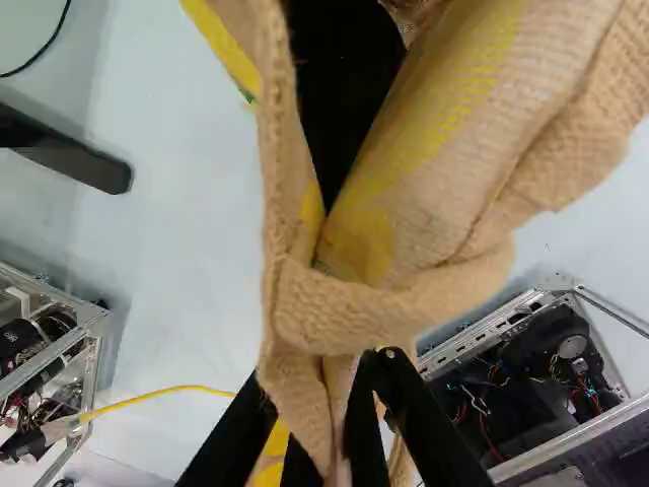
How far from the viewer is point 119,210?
51.0cm

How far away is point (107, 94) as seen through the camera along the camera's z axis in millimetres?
433

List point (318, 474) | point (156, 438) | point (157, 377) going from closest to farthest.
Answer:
1. point (318, 474)
2. point (157, 377)
3. point (156, 438)

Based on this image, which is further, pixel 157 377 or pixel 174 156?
pixel 157 377

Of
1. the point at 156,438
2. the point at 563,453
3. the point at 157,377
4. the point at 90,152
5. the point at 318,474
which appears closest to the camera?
the point at 318,474

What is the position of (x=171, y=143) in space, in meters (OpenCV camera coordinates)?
(-0.307, -0.208, 0.461)

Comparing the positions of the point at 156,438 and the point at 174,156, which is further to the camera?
the point at 156,438

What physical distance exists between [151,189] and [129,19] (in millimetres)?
283

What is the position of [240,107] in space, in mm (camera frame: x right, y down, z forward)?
(-168, -264, 439)

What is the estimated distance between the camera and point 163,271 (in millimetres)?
561

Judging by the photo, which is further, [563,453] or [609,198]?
[609,198]

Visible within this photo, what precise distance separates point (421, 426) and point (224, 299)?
0.577 m

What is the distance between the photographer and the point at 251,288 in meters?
0.576

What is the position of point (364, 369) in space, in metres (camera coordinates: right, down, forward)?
(0.015, 0.056, 0.118)

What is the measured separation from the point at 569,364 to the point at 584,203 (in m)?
0.329

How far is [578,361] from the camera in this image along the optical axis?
0.475 metres

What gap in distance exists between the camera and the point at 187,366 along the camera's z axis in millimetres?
670

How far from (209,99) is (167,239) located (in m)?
0.299

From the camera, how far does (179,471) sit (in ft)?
2.870

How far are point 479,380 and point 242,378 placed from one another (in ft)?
1.961

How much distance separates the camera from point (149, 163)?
0.475 metres

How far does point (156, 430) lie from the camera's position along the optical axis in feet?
2.571

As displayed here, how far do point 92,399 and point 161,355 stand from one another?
0.659ft
